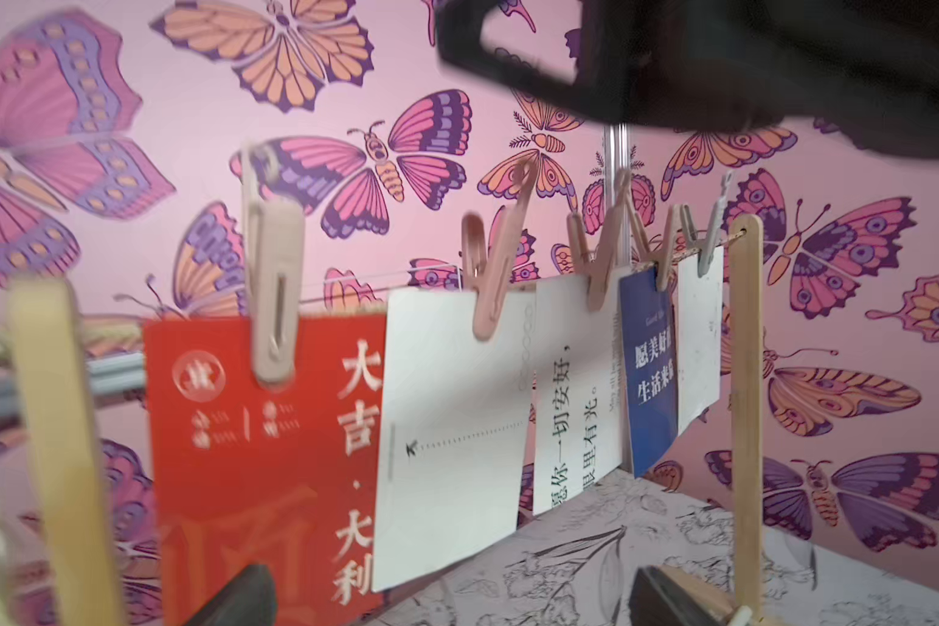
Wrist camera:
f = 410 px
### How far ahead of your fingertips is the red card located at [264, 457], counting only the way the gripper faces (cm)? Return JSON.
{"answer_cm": 5.0}

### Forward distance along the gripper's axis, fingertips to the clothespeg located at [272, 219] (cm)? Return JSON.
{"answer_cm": 6.9}

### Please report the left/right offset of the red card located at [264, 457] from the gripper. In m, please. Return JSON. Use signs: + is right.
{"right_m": -0.066}

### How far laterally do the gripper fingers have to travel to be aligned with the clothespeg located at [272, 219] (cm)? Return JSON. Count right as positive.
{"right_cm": -5.6}

